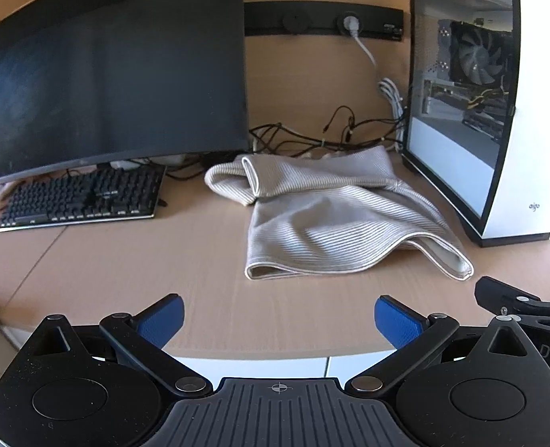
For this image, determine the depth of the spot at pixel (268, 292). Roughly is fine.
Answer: 349 mm
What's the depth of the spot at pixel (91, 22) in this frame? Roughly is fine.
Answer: 384 mm
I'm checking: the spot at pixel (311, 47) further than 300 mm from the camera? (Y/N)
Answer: Y
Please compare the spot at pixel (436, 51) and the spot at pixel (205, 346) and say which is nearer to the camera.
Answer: The spot at pixel (205, 346)
